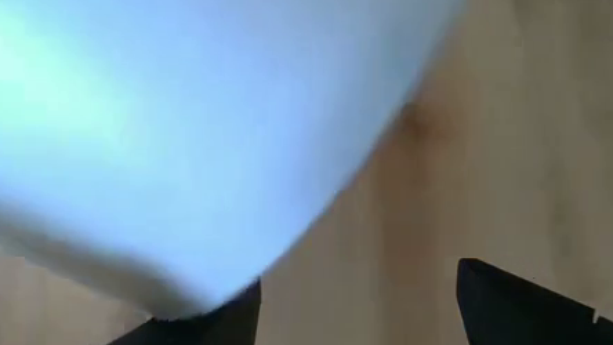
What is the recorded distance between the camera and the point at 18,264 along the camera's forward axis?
0.141m

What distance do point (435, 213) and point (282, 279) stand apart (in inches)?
3.41

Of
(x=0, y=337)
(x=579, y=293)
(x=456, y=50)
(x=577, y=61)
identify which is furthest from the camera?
(x=577, y=61)

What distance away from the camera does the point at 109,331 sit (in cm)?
14.3

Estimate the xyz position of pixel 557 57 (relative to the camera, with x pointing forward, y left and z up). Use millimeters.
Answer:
(310, -174, 80)

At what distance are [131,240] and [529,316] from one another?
0.064m

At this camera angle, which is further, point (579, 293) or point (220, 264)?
point (579, 293)

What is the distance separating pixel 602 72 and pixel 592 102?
0.038 metres

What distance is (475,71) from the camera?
269 millimetres

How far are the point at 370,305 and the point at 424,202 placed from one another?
2.38 inches

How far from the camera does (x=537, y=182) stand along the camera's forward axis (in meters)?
0.253

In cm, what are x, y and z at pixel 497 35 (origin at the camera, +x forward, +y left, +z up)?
(29.2, -12.4, 8.9)

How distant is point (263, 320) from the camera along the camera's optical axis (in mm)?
164

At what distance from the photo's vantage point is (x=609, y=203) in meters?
0.273

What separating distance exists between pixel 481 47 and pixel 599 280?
154 millimetres

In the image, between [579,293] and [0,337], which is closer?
[0,337]

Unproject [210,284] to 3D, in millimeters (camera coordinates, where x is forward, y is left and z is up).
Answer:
(67, 15, -17)

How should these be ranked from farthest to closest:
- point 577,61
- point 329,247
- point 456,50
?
point 577,61 → point 456,50 → point 329,247

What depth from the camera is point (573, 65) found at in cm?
31.5

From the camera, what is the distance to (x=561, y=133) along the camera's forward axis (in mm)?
279

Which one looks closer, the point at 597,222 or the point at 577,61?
the point at 597,222

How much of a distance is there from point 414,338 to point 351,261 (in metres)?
0.043

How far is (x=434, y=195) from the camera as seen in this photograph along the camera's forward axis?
0.219 metres
